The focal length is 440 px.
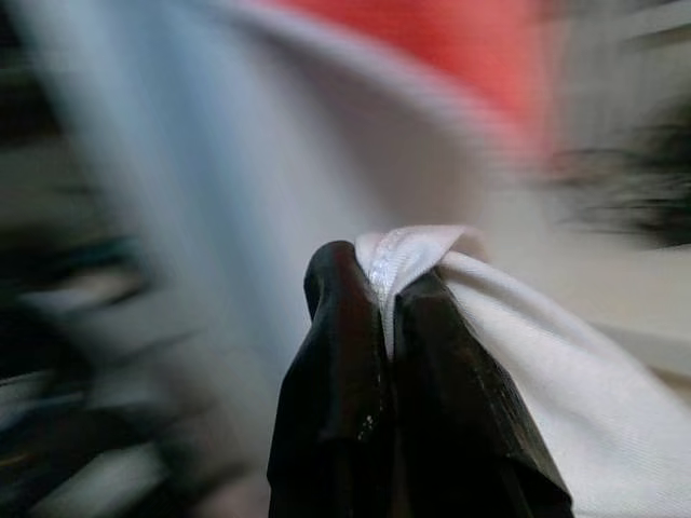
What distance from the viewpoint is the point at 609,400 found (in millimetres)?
78

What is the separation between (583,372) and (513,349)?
1.3cm

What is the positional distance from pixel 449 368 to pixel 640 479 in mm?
43

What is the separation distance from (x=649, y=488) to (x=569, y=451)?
1.2 centimetres

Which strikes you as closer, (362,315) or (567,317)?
(362,315)

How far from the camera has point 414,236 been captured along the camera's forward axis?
0.087m

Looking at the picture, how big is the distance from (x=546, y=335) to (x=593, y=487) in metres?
0.027

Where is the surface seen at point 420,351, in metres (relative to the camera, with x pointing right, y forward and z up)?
(0.011, 0.065, -0.015)

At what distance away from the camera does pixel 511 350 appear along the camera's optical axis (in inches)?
3.30

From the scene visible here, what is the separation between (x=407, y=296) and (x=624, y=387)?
0.044 m

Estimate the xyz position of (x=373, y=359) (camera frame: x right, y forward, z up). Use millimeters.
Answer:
(4, 63, -15)

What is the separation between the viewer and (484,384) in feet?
0.197

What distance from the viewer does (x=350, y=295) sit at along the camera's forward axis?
74mm

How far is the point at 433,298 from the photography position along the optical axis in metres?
0.073

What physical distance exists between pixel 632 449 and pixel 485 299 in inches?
1.37

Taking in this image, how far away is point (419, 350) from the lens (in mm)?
65

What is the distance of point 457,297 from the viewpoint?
8.6cm

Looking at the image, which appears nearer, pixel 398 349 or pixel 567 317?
pixel 398 349

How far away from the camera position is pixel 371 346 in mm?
64

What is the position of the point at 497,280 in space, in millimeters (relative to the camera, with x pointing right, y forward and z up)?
(31, 89, -6)
